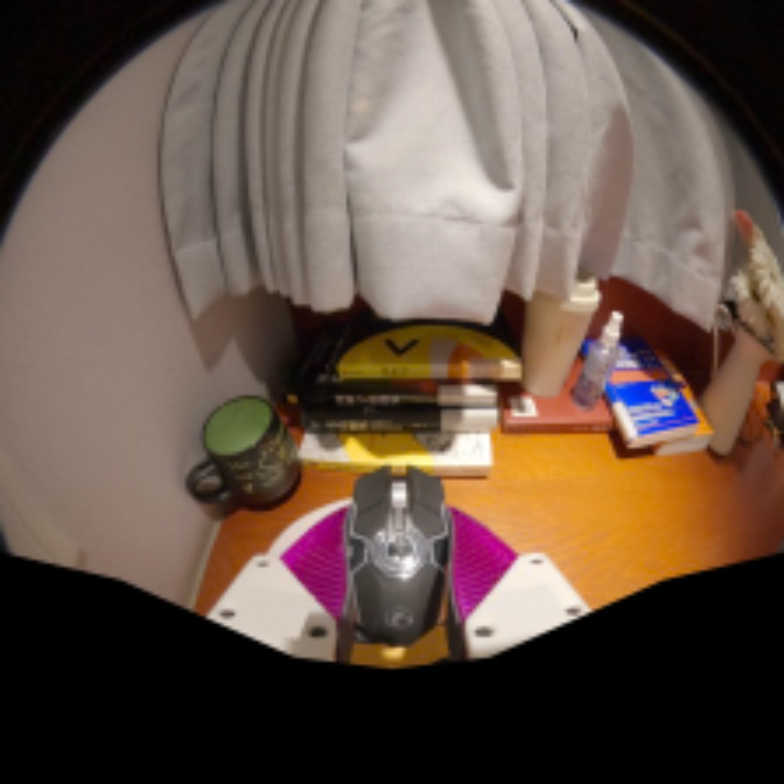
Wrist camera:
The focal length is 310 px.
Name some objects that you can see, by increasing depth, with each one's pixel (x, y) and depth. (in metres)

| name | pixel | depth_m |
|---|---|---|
| dark green mug | [253, 460] | 0.254 |
| clear spray bottle | [600, 358] | 0.299 |
| beige tumbler | [554, 334] | 0.305 |
| black book | [313, 418] | 0.346 |
| red book | [519, 411] | 0.359 |

